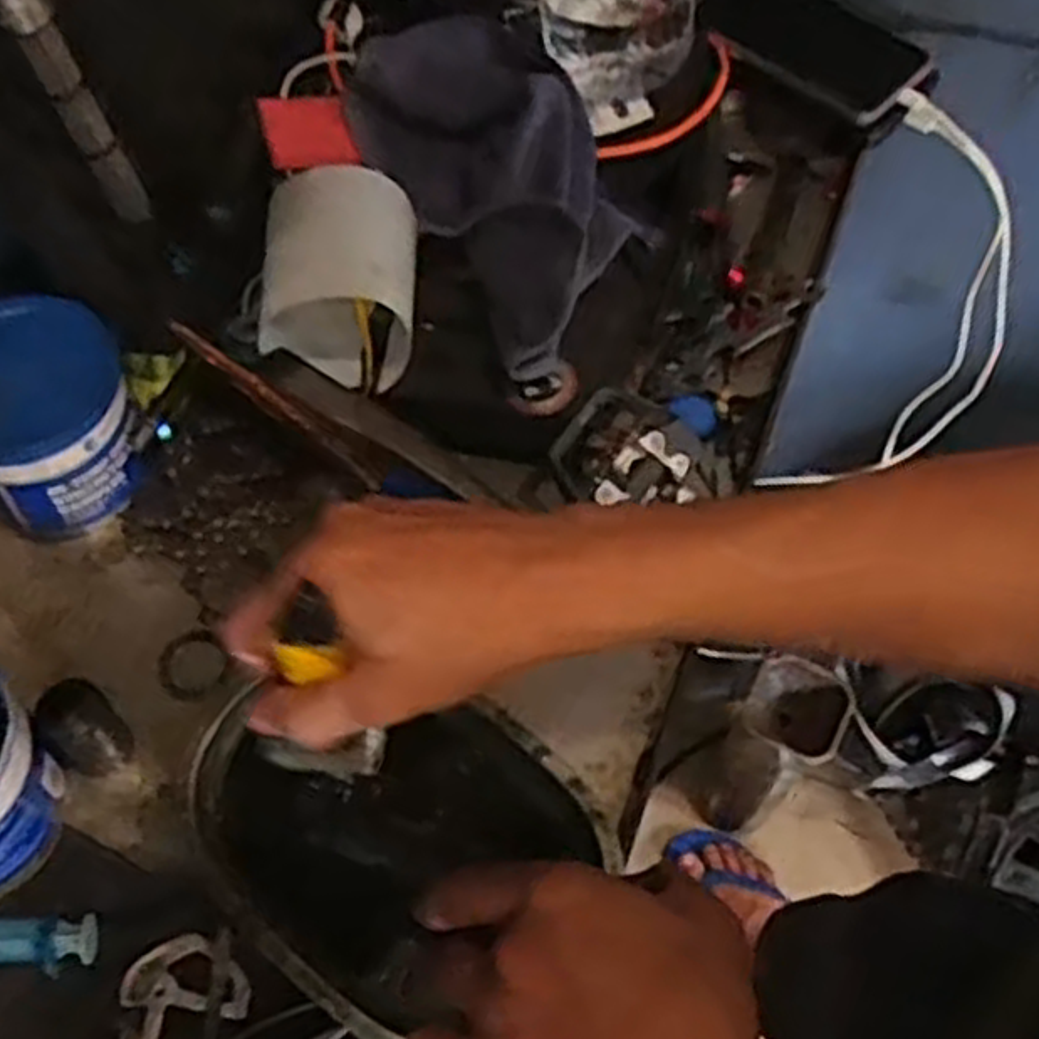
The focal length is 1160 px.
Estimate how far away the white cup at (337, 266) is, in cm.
63.6
